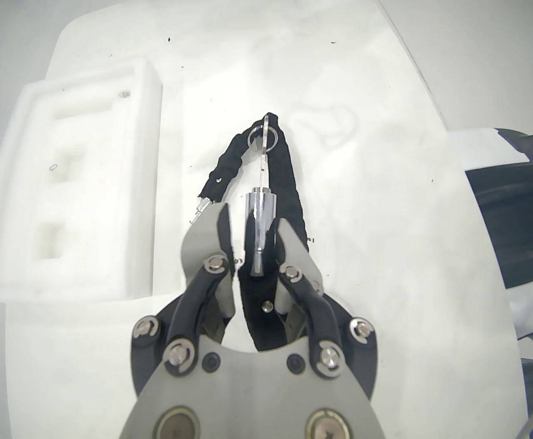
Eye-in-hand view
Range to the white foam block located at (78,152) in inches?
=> 9.2 in
